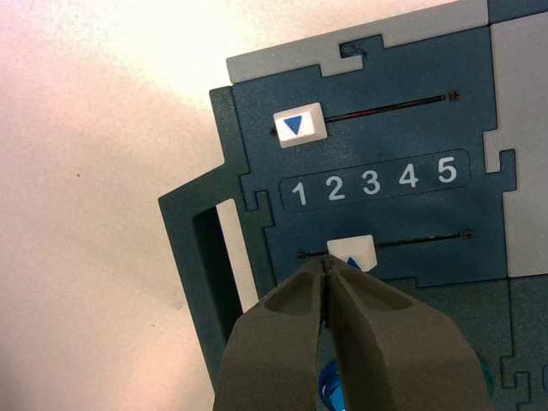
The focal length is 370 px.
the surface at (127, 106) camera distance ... 10 inches
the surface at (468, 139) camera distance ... 5 inches
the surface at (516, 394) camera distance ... 6 inches
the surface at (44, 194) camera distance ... 12 inches
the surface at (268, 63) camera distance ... 6 inches
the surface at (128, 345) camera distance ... 12 inches
